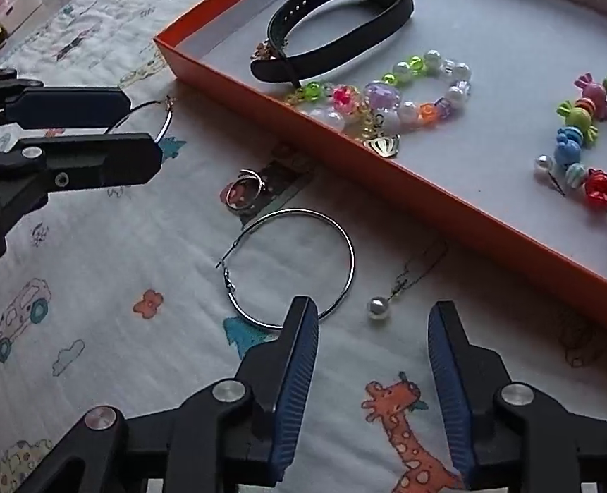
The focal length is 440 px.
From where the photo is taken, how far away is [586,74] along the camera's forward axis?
0.488ft

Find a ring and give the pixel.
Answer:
(249, 189)

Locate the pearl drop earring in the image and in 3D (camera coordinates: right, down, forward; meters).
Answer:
(379, 310), at (0.024, 0.021, 0.139)

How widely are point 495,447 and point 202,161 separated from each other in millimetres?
172

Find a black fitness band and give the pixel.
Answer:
(340, 16)

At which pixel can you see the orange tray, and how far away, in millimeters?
(439, 214), 136 millimeters

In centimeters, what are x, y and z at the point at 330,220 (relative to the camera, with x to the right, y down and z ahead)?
(1.0, -1.0, 16.3)

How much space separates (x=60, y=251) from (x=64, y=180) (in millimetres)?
88

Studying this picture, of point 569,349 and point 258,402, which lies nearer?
point 258,402

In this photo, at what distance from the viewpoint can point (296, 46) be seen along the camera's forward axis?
22.4 cm

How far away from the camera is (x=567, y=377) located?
0.113 meters

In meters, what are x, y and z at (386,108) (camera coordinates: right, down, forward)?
(0.034, -0.057, 0.171)

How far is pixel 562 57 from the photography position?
172 mm

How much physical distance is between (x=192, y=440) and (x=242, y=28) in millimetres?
249

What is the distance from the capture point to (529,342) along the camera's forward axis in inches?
4.82

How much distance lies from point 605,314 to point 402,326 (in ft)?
0.215

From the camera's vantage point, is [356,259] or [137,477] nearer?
[137,477]

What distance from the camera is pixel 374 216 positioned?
6.29 inches

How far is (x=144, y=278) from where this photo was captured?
175mm

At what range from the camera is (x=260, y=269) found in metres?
0.162

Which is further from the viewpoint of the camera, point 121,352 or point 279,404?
point 121,352
